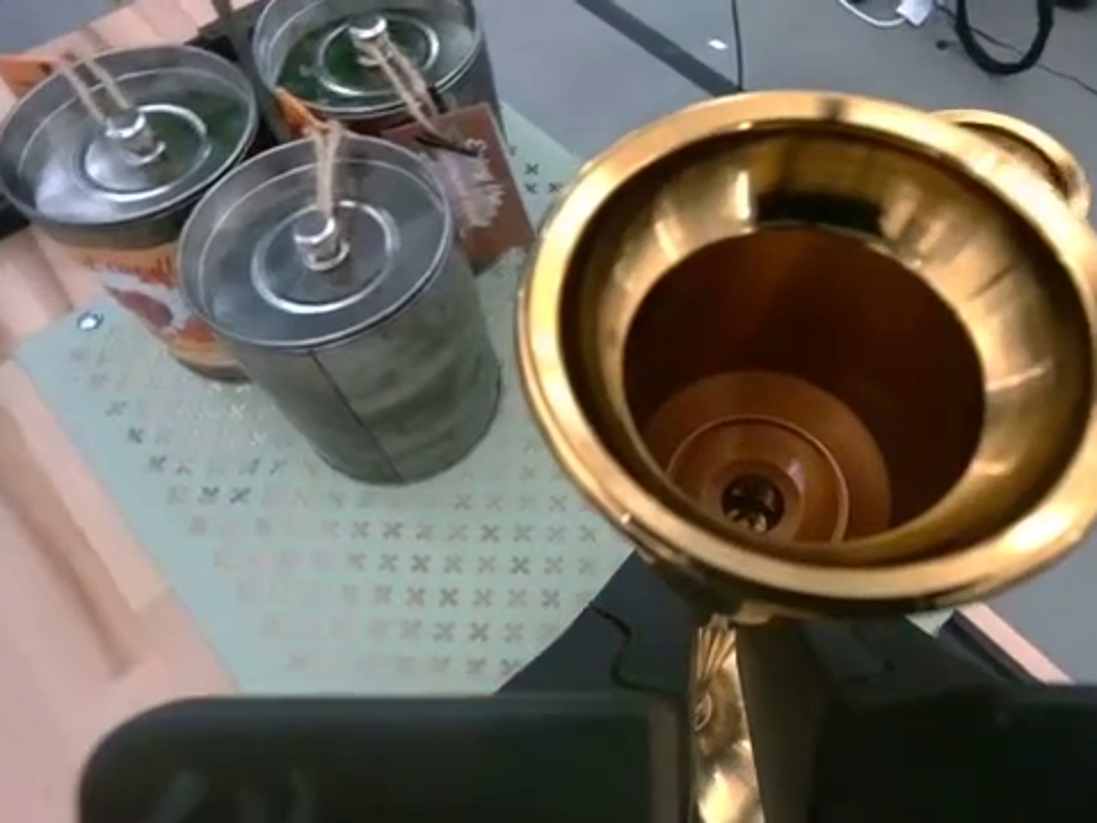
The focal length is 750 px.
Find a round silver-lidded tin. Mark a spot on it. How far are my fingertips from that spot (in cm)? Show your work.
Where the fingertips would meet: at (713, 544), depth ≈ 10.9 cm
Round silver-lidded tin: at (334, 298), depth ≈ 19.9 cm
Forward = object depth - fingertip depth = 19.9 - 10.9 = 9.0 cm
Right of the fingertips ≈ -9.3 cm
Down from the fingertips ≈ -5.1 cm
Straight-line distance = √(forward² + right² + down²) = √(9.0² + (-9.3)² + (-5.1)²) = 13.9 cm
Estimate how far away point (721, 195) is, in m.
0.086
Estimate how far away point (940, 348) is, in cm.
8.8
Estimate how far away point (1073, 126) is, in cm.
165.6
